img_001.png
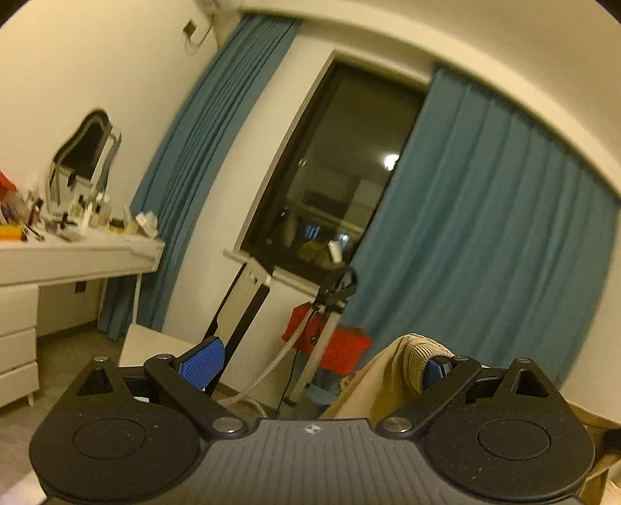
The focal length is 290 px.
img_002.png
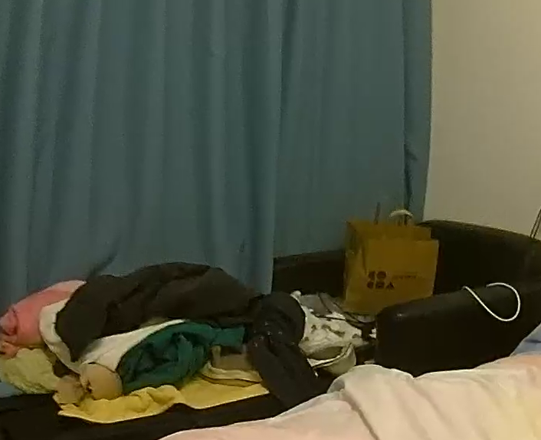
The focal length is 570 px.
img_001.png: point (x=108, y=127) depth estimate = 4 feet
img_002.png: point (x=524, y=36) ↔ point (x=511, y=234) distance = 2 feet
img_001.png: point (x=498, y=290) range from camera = 5 feet
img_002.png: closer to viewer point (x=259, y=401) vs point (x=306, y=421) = point (x=306, y=421)
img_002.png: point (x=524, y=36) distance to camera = 6 feet
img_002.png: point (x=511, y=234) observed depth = 6 feet
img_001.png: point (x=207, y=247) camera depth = 6 feet
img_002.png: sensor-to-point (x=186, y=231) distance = 6 feet
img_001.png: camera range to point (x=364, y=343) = 4 feet
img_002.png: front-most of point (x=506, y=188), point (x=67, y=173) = point (x=67, y=173)
